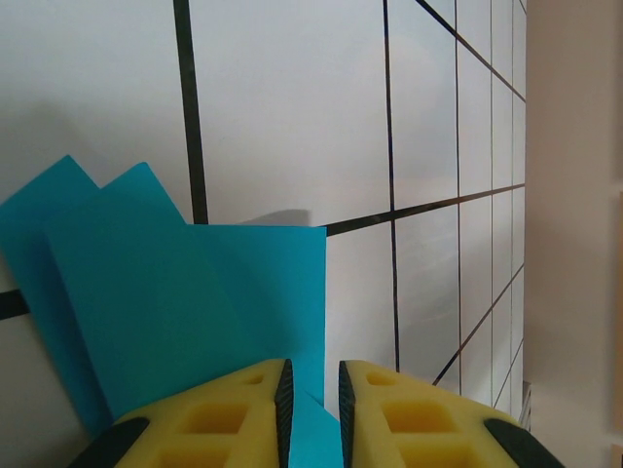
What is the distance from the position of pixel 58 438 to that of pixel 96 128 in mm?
53

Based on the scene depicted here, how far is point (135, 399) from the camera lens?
0.070 m

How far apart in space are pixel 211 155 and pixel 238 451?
0.198 feet

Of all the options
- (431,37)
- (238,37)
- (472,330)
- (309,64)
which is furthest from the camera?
(472,330)

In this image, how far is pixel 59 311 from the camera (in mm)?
63

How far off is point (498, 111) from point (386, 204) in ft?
0.801

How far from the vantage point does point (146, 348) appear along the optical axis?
72 millimetres

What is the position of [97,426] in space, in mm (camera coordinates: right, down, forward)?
(-38, 34, 68)

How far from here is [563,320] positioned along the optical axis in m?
0.532

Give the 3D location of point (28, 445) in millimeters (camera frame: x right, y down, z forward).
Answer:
(-44, 33, 60)

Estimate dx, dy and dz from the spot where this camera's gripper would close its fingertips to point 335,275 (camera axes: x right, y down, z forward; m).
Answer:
(0.007, -0.021, 0.037)

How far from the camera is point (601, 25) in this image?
46.5 centimetres

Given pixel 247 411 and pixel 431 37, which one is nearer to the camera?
pixel 247 411

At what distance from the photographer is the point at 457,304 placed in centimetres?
24.9

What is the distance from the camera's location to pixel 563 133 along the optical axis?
1.635 feet

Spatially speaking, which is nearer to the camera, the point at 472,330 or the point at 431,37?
the point at 431,37

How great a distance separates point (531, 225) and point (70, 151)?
58.2cm

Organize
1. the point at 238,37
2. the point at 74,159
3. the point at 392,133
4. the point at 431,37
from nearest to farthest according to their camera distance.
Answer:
the point at 74,159 < the point at 238,37 < the point at 392,133 < the point at 431,37

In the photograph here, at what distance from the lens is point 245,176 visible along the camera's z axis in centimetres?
9.6

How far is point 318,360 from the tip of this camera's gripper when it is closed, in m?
0.013

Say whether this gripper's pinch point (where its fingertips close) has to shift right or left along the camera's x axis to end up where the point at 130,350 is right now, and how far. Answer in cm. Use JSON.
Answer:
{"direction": "left", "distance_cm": 3.4}

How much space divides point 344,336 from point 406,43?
5.21 inches

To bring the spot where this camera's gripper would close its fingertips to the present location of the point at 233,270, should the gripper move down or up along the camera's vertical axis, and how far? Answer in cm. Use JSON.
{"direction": "up", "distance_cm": 2.6}

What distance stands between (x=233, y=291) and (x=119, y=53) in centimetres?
5.2

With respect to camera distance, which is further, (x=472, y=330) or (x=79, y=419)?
(x=472, y=330)

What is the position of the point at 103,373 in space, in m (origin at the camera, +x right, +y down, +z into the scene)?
(-0.036, 0.024, 0.067)

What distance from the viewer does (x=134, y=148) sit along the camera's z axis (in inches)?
2.87
